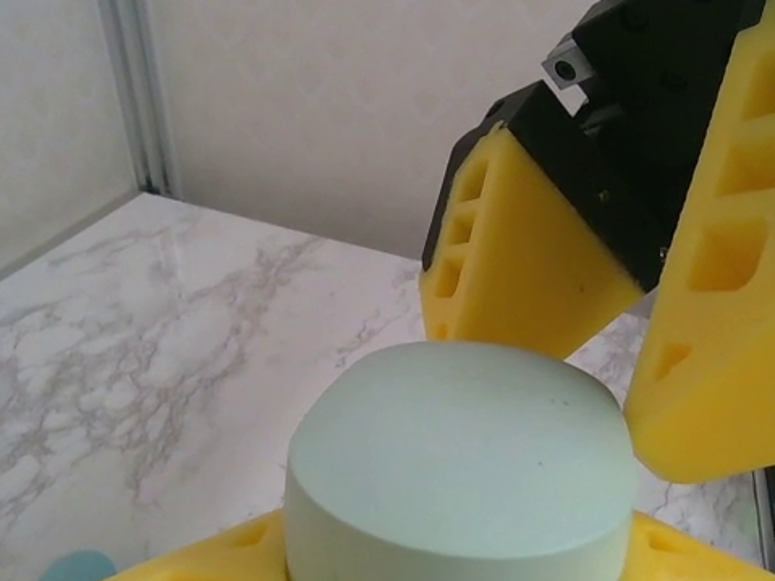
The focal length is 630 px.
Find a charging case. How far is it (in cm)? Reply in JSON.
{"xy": [461, 526], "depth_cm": 5.5}
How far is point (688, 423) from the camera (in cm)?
8.3
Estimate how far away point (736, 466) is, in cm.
8.8
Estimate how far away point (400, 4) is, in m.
0.621
